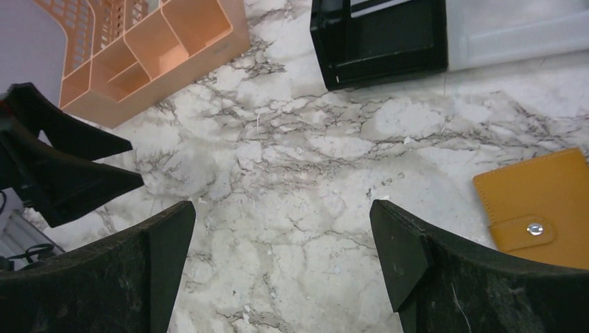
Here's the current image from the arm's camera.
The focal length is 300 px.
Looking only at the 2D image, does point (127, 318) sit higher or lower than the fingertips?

Lower.

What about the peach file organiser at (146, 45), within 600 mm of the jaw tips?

Yes.

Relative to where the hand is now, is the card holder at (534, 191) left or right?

right

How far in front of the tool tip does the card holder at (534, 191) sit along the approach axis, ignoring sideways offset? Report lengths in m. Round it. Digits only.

0.05

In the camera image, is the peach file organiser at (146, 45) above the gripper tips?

Yes.

